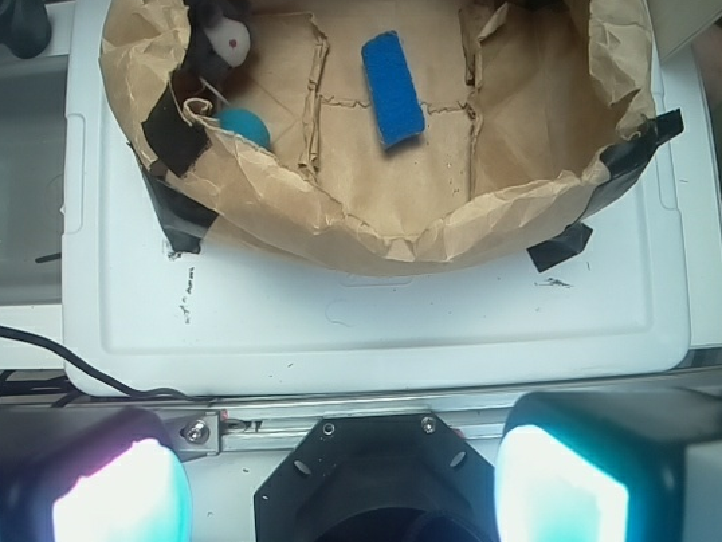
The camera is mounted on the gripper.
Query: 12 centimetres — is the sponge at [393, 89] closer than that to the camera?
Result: No.
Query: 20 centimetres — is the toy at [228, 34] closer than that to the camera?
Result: No.
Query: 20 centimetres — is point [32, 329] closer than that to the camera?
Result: No.
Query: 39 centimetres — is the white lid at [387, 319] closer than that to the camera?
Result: Yes.
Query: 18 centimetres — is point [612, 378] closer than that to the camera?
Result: No.
